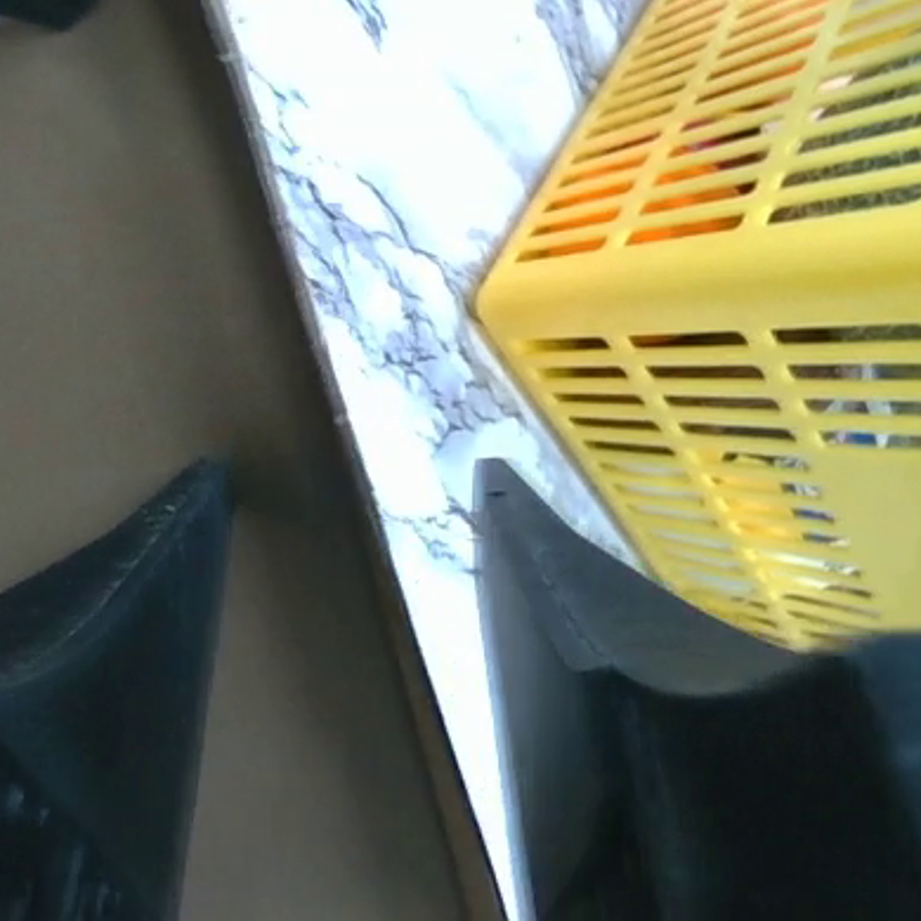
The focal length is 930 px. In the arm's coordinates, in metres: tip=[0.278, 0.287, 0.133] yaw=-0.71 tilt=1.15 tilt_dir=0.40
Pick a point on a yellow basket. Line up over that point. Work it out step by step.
Yellow basket: pixel (808, 294)
Where the gripper would land: (34, 468)
Offset right in the picture ≈ 0.144 m
Offset up in the picture ≈ 0.042 m
Picture right, in the arm's axes = (cos(yaw), sin(yaw)) = (cos(-0.71), sin(-0.71)) = (0.758, -0.652)
Picture up, in the arm's axes = (-sin(yaw), cos(yaw)) = (0.652, 0.758)
Move = offset right · picture right + offset up · picture up = 0.144 · (0.758, -0.652) + 0.042 · (0.652, 0.758) = (0.137, -0.062) m
New position = tip + move = (0.278, 0.287) + (0.137, -0.062) = (0.415, 0.225) m
Length of the move = √(0.137² + (-0.062)²) = 0.150 m
Lined up before moving (within 0.02 m)? 0.150 ≥ 0.02, so no
